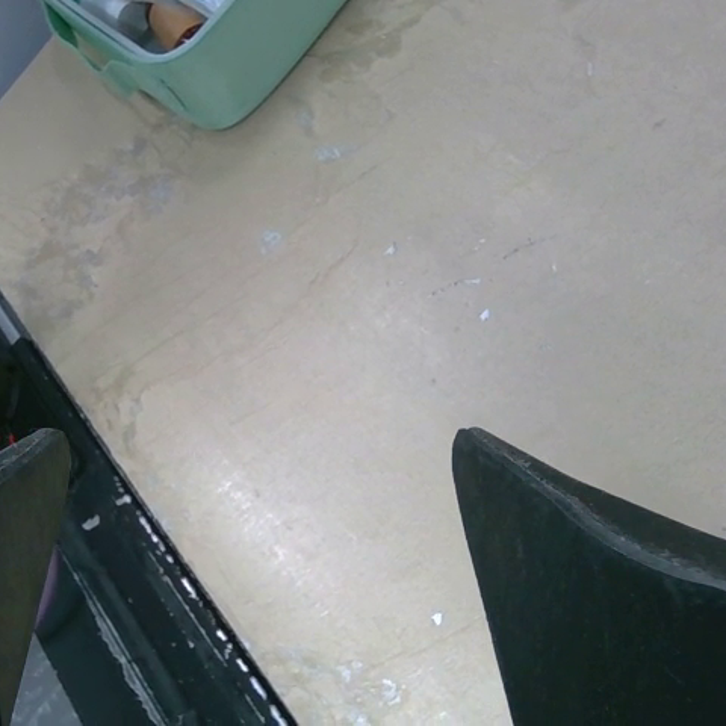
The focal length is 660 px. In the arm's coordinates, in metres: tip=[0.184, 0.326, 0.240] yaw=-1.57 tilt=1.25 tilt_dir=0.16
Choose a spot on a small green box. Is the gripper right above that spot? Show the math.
Small green box: at (212, 79)
Spot straight below the gripper: (452, 525)
Gap right in the image ~ -0.118 m
Gap up in the image ~ 0.288 m
Image right, in the arm's axes = (cos(yaw), sin(yaw)) = (cos(-1.57), sin(-1.57)) = (0.001, -1.000)
Image up, in the arm's axes = (-sin(yaw), cos(yaw)) = (1.000, 0.001)
Move = gap right * image right + gap up * image up = -0.118 * (0.001, -1.000) + 0.288 * (1.000, 0.001) = (0.288, 0.118) m
Target = tip + move = (0.184, 0.326) + (0.288, 0.118) = (0.472, 0.444) m
Distance to move = sqrt(0.288**2 + 0.118**2) = 0.311 m
Lined up (within 0.02 m)? 0.311 >= 0.02, so no
